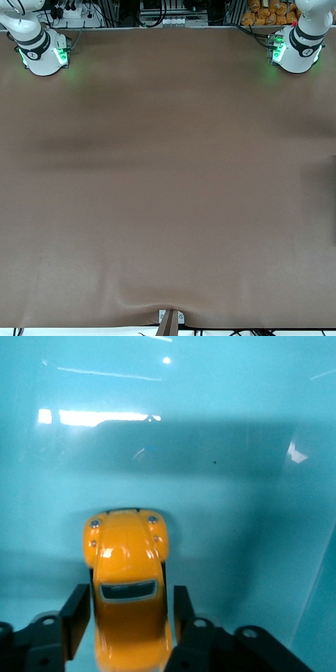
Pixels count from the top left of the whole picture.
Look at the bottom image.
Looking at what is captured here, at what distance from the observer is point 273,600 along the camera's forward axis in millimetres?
189

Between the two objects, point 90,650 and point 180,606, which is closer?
point 180,606

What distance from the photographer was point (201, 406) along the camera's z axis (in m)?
0.155

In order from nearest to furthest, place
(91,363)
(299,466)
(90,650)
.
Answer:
1. (91,363)
2. (299,466)
3. (90,650)

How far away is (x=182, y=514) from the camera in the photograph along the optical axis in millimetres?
170

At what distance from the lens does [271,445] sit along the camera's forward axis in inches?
6.43

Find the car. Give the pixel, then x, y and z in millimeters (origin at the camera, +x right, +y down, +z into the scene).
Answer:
[127,589], at (-21, 43, 134)

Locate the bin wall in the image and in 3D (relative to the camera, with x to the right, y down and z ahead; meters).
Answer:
(133, 441), at (-0.020, -0.037, 0.158)

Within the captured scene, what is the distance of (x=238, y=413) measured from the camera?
0.158 m

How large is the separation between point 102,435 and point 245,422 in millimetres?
83

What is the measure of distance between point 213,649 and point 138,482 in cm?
9.7

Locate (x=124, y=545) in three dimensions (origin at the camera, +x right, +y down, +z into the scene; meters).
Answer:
(-0.022, 0.021, 0.136)

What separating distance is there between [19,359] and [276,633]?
240mm

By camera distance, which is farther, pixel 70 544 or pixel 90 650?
pixel 90 650

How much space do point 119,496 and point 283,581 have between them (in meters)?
0.123

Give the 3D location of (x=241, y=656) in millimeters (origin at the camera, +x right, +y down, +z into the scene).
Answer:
(28, 57, 102)

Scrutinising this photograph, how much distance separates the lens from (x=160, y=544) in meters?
0.143

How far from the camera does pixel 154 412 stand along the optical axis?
15.4 cm

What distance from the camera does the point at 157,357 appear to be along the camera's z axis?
14.7cm
